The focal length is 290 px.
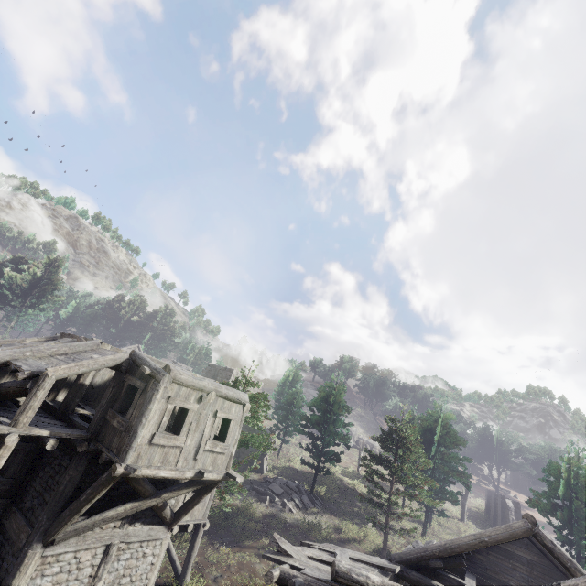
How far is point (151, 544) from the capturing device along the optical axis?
1157cm

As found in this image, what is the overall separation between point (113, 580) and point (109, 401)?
20.9ft

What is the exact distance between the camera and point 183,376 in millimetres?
10328

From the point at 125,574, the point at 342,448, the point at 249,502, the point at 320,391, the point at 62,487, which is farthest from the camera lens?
the point at 342,448

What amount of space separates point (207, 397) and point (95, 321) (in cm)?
6262

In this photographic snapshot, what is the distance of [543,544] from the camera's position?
9922 millimetres

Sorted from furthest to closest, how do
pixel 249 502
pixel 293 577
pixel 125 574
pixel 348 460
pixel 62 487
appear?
pixel 348 460, pixel 249 502, pixel 125 574, pixel 62 487, pixel 293 577

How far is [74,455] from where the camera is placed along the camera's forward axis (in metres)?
9.64

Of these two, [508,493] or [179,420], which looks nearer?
[179,420]

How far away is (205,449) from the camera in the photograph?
11.1 metres

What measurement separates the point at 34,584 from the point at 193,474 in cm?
489

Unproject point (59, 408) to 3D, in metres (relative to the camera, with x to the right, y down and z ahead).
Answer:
(-9.00, 4.47, 11.31)

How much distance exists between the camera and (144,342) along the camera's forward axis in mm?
60688

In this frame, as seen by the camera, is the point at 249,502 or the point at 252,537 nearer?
the point at 252,537

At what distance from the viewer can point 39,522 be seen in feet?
29.0

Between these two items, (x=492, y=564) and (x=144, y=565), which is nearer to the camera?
(x=144, y=565)

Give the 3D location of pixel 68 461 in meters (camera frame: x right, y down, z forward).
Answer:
(-7.44, 5.59, 9.70)

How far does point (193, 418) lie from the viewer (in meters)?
10.8

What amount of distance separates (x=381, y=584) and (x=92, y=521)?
897 centimetres

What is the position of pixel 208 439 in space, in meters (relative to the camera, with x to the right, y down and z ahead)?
(-3.26, 5.62, 11.27)

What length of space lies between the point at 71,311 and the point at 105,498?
63.1 m

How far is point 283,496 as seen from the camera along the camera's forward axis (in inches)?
970

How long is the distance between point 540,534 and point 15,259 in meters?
58.0
